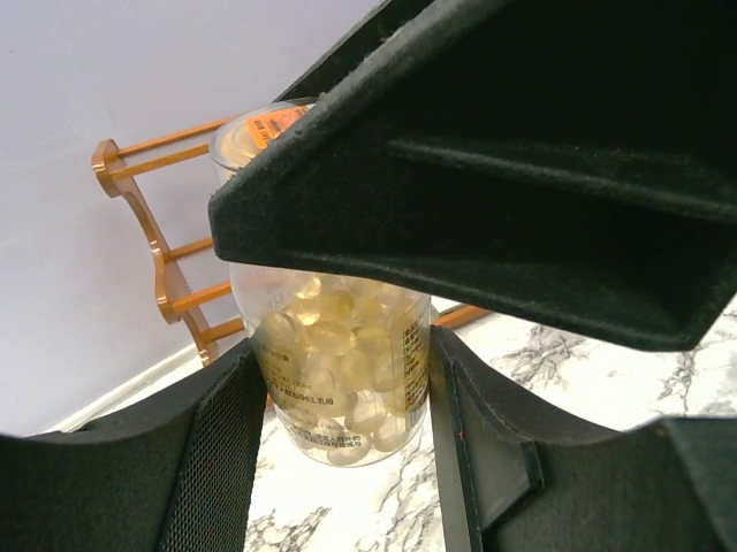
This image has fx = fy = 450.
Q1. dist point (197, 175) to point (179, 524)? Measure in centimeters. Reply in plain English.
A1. Between point (197, 175) and point (179, 524), the distance is 59.7 centimetres.

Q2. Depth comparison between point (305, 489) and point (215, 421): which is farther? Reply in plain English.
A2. Between point (305, 489) and point (215, 421), the greater distance from the camera belongs to point (305, 489).

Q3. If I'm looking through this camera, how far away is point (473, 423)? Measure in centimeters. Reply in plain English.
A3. The depth of point (473, 423) is 8.3 centimetres.

